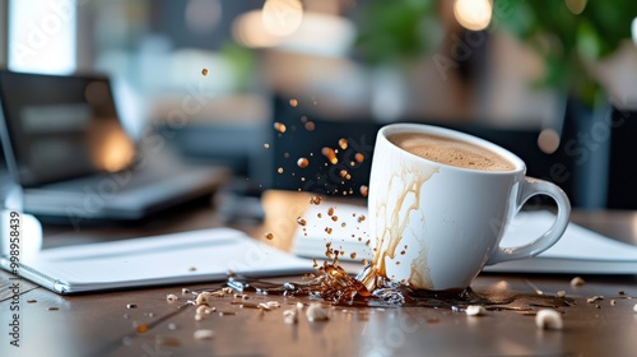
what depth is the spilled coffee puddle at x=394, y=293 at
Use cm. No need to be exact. I'd estimate 68 cm.
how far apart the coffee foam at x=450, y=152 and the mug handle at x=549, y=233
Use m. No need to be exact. About 0.08 m apart.
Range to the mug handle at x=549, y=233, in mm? The camera is 698 mm from the mug handle at x=549, y=233.
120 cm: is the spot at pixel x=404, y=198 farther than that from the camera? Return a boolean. false
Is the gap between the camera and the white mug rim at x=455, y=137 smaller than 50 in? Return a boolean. true
